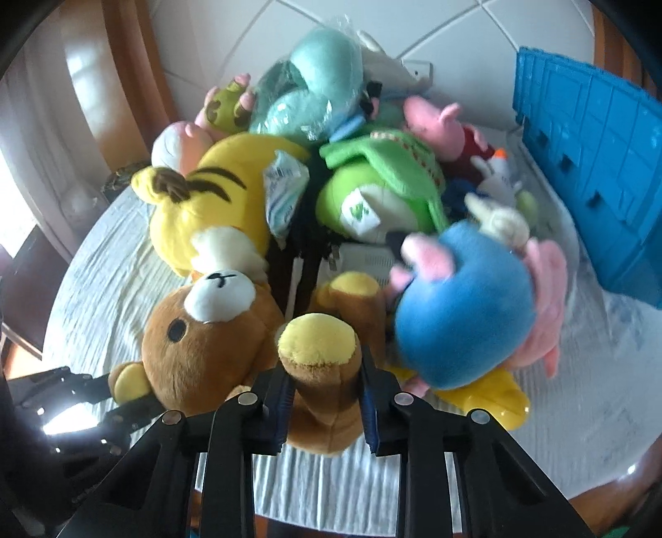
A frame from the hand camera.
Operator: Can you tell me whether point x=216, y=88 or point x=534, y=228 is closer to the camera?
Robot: point x=534, y=228
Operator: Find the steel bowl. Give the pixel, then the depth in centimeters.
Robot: No steel bowl in this image.
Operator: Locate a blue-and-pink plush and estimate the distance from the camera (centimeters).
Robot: x=468, y=307, 12 centimeters
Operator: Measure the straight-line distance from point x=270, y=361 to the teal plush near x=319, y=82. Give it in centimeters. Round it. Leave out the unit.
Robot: 34
